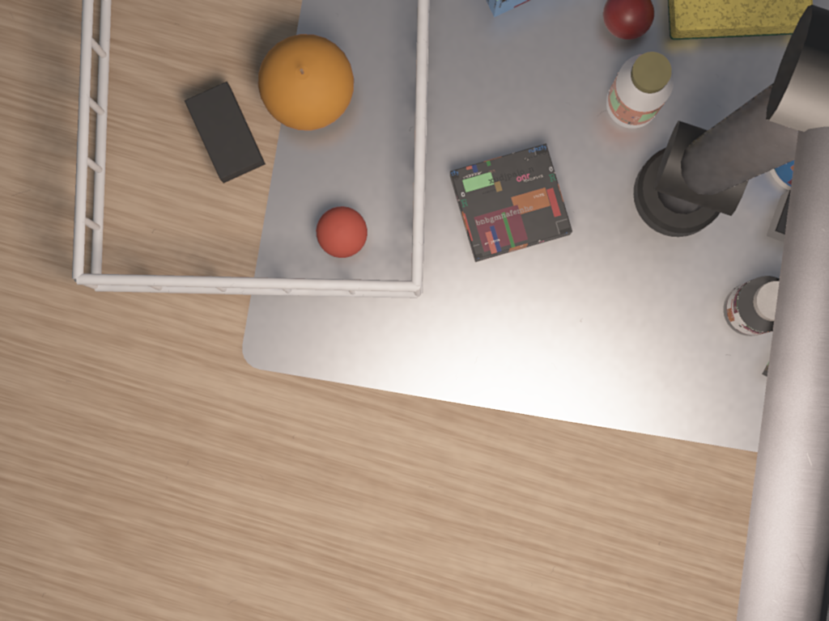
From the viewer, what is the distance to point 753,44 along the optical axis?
4.443ft

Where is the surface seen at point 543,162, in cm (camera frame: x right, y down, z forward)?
(10.6, -12.3, 132.2)

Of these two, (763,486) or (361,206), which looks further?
(361,206)

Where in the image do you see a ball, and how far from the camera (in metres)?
(628, 18), 1.315 metres

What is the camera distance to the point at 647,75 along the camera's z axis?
123.0cm

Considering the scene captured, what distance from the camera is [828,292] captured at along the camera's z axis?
2.407 feet

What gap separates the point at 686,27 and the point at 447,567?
48.7cm

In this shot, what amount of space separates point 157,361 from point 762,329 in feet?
1.630

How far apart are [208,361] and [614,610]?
396 millimetres

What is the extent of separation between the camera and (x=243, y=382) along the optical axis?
1341 millimetres

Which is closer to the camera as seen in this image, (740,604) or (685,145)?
(740,604)

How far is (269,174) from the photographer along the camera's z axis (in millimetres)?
1353

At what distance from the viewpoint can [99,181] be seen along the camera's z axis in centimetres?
134.3

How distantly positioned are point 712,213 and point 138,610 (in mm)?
576

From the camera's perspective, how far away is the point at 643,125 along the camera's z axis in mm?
1348

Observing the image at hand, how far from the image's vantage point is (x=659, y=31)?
53.38 inches

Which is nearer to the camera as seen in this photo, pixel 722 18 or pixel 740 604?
pixel 740 604

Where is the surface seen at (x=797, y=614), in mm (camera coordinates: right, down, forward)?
(183, 145, 764)
